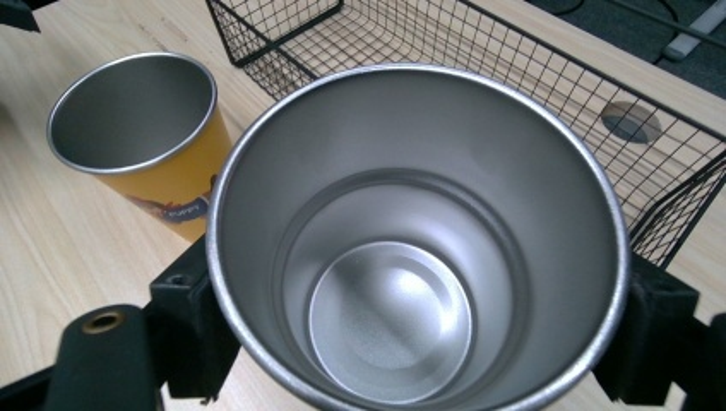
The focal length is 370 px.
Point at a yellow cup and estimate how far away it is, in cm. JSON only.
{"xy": [137, 132], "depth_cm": 23.7}
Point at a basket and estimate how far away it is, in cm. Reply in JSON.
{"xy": [293, 41], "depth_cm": 38.9}
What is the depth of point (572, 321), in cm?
6.2
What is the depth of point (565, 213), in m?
0.069
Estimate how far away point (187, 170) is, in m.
0.195
